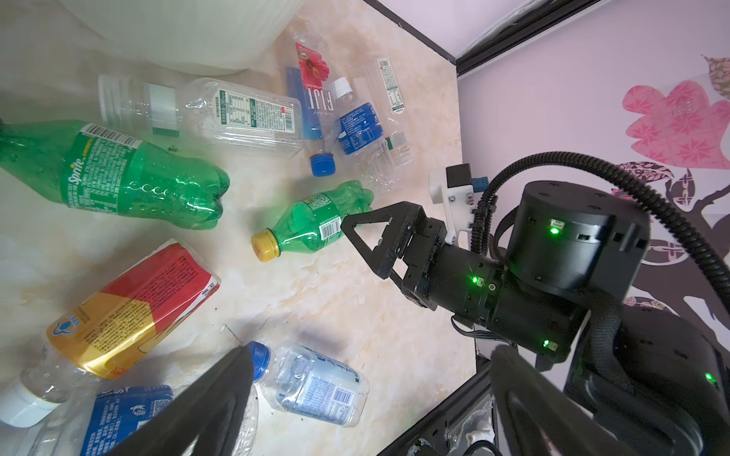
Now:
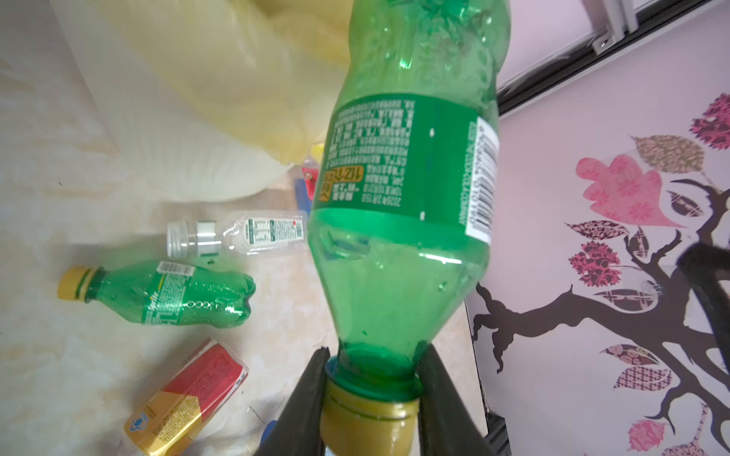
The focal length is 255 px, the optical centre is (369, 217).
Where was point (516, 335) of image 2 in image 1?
hidden
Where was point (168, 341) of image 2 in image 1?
[114, 238]
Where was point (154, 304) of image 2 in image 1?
[78, 176]
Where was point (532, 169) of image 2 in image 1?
[568, 99]
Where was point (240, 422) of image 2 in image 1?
[213, 341]
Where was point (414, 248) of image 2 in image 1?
moved
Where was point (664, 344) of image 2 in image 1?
[685, 299]
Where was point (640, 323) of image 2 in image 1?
[663, 276]
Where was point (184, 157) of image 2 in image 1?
out of view
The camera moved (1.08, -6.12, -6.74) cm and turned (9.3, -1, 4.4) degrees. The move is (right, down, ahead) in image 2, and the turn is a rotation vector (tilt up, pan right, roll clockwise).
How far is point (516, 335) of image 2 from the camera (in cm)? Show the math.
Same point in image 1: hidden, so can't triangulate
Depth by eye ~ 63.1 cm
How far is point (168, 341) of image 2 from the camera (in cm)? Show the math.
Same point in image 1: (114, 238)
Lens distortion: small
With the camera's turn undone = (114, 238) rotated by (-9.3, 1, -4.4) degrees = (118, 300)
Parallax in x = 118 - 168 = -50 px
Pixels from centre = 118 - 369 = -251 px
Depth = (focal length * move right - pixels from centre * move ahead) / parallax = (255 * 1.08 - (-251) * (-6.74)) / (-50) = (275.4 - 1691.74) / (-50) = -1416.34 / (-50) = 28.3 cm
